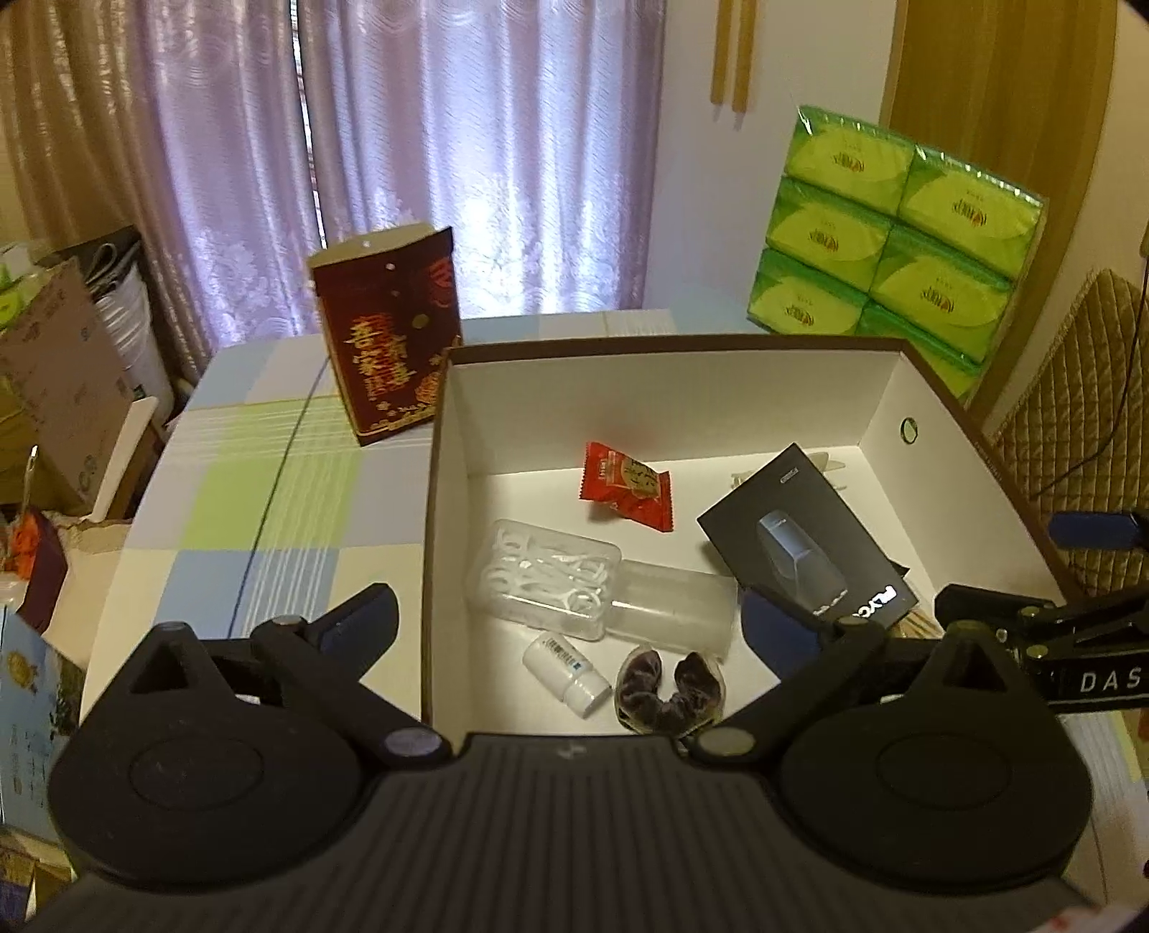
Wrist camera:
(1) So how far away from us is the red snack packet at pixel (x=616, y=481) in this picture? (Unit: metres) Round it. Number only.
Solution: 0.35
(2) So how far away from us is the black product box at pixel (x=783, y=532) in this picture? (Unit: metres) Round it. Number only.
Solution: 0.29
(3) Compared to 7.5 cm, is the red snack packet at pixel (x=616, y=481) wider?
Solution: no
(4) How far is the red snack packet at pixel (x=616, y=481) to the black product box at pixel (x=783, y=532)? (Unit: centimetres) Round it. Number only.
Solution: 12
